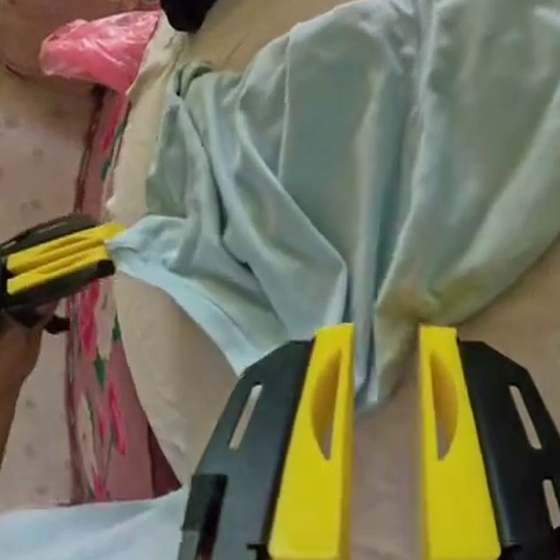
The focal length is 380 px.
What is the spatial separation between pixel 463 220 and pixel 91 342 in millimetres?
1611

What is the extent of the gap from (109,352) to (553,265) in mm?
1279

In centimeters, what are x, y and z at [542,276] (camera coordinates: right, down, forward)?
(11.4, -0.5, 14.2)

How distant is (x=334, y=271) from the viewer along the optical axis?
8.83 inches

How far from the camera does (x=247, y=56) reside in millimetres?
380

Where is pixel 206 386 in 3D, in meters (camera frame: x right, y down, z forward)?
(-0.076, 0.103, 0.375)

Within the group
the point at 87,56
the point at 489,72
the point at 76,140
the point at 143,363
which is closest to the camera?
the point at 489,72

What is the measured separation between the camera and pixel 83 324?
65.94 inches

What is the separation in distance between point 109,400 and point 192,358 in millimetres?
1000

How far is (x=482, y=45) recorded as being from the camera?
0.163 metres

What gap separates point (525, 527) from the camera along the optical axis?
4.8 centimetres

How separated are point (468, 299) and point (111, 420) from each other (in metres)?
1.303

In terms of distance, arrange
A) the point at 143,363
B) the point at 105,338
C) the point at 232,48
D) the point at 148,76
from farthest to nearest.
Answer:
1. the point at 105,338
2. the point at 148,76
3. the point at 143,363
4. the point at 232,48

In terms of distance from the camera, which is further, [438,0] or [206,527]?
[438,0]

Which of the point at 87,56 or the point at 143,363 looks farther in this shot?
the point at 87,56

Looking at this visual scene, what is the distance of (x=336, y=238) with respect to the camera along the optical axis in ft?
0.759

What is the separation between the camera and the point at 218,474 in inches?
2.91

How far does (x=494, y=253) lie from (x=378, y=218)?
0.236 ft

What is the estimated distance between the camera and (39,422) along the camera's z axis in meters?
2.139

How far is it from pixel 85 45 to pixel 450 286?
118.5cm

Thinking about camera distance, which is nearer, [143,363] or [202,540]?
[202,540]

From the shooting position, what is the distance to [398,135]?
206mm

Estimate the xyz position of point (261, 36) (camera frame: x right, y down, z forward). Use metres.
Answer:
(-0.031, -0.251, 0.365)
